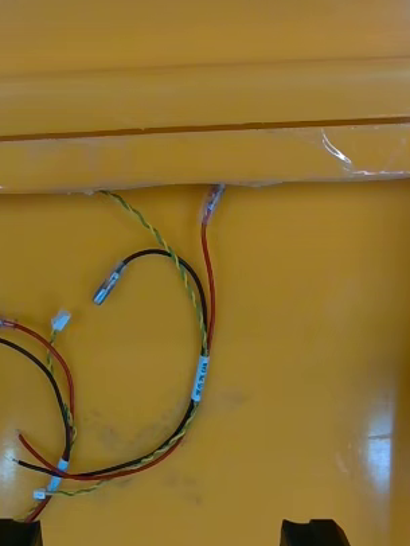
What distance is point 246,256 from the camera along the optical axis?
0.238m

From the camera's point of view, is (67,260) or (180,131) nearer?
(180,131)

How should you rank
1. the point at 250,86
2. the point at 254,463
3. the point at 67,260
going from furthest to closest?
the point at 254,463 → the point at 67,260 → the point at 250,86

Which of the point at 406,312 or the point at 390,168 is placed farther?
the point at 406,312

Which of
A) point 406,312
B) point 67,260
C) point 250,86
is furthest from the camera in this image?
point 406,312

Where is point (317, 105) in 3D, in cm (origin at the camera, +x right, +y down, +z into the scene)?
(3.2, -4.8, 15.6)

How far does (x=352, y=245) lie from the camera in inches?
9.46

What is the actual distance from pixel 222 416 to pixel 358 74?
17.1 centimetres

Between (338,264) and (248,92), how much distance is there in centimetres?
11.1

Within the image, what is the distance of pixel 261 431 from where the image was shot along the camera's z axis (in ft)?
0.880

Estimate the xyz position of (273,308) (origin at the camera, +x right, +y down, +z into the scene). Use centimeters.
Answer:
(3.1, 1.6, 24.7)

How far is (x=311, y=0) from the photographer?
0.676 feet

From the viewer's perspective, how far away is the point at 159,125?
0.509 feet

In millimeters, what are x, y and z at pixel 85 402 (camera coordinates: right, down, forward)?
(-59, 64, 256)

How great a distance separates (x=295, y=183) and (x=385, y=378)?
0.107 m

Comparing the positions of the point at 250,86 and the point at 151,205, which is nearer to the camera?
the point at 250,86

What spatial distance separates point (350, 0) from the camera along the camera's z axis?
207 mm

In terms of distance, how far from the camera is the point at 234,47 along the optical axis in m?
0.209

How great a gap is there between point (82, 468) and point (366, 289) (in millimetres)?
166

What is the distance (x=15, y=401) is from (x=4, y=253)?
76 millimetres

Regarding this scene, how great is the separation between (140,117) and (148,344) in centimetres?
12.3

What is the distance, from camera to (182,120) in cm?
15.5

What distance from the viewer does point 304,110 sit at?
15.6 cm
